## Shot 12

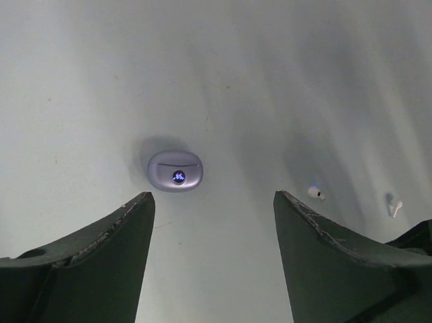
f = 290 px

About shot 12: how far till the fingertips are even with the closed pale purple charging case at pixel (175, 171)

~0.117 metres

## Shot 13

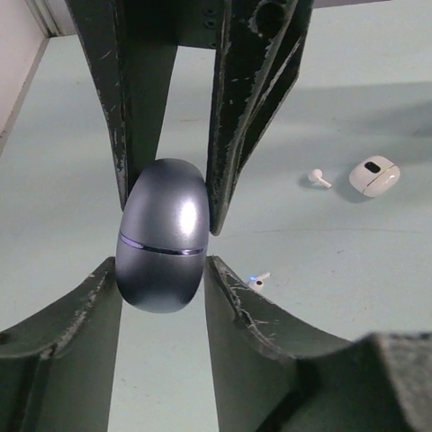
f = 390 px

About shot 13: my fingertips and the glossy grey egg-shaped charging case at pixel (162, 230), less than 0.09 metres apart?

yes

